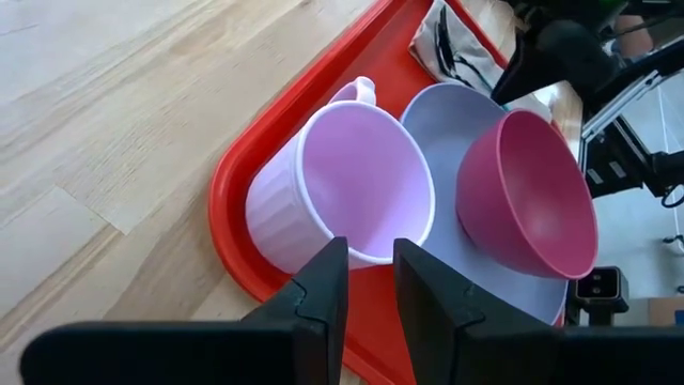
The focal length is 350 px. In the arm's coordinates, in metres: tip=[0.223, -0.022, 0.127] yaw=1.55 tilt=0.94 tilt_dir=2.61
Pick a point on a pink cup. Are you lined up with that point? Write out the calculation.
Pink cup: at (343, 185)
Where the gripper would land, going straight down: (238, 304)
Error right in the picture ≈ 0.054 m
Error up in the picture ≈ 0.082 m
Picture right, in the arm's axes = (cos(yaw), sin(yaw)) = (cos(1.55), sin(1.55)) = (0.021, 1.000)
Picture up, in the arm's axes = (-sin(yaw), cos(yaw)) = (-1.000, 0.021)
Move = error right · picture right + error up · picture up = 0.054 · (0.021, 1.000) + 0.082 · (-1.000, 0.021) = (-0.081, 0.056) m
New position = tip + move = (0.223, -0.022) + (-0.081, 0.056) = (0.142, 0.034) m
Length of the move = √((-0.081)² + 0.056²) = 0.098 m
Lined up (within 0.02 m)? 0.098 ≥ 0.02, so no
